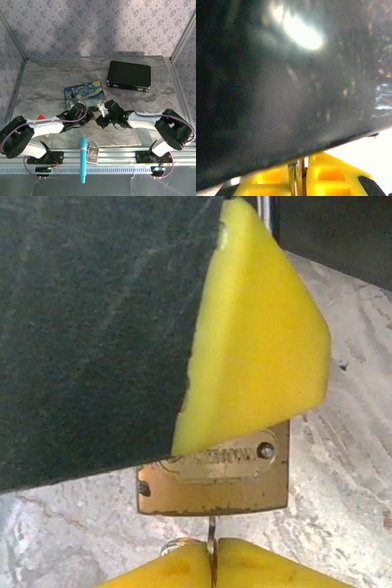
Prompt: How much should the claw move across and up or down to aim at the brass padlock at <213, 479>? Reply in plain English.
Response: In the plane perpendicular to the gripper's axis, the tool must move to align with the brass padlock at <213, 479> by 0.1 centimeters to the left and 2.1 centimeters up.

